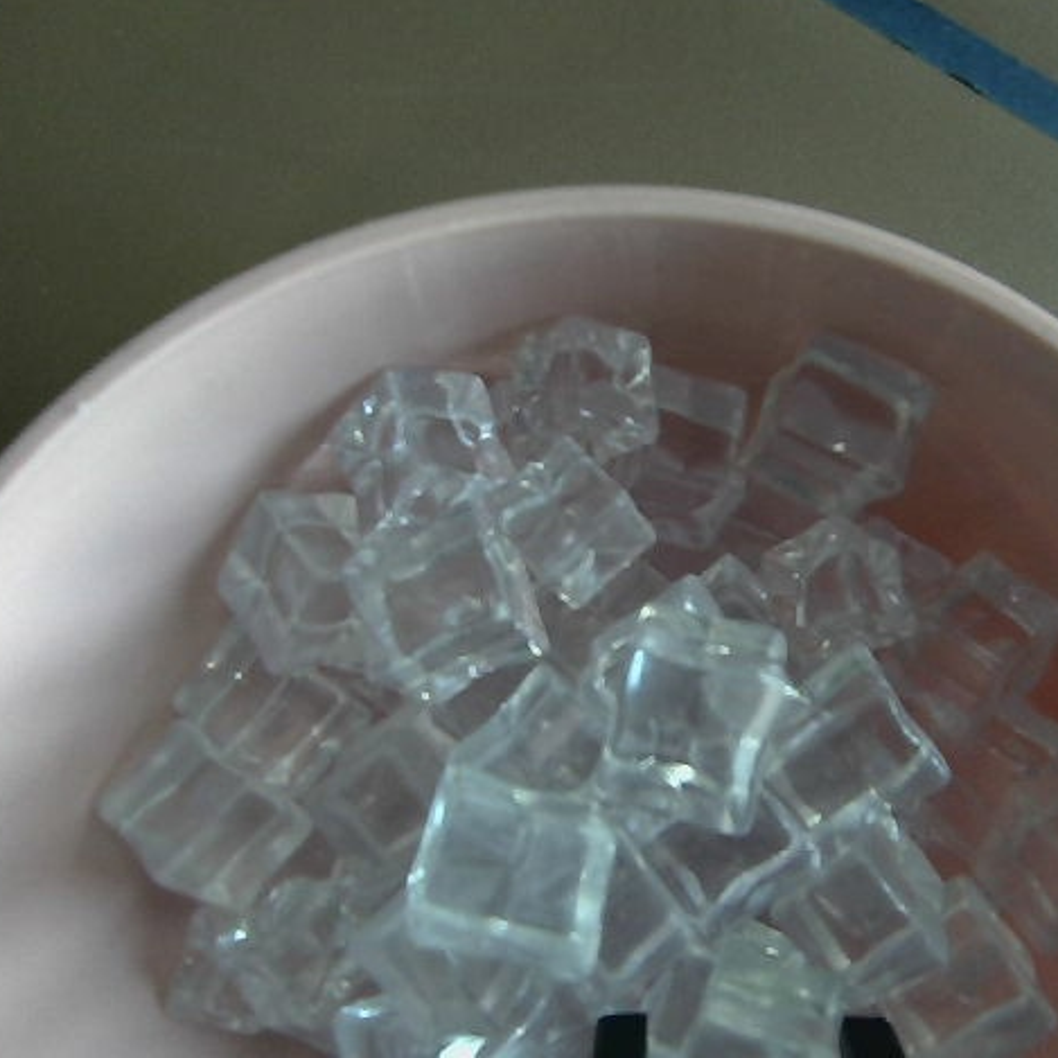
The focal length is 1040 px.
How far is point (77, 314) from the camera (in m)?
0.217
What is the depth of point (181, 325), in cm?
12.3
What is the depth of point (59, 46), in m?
0.212
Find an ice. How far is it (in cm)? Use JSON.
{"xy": [278, 583], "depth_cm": 17.4}
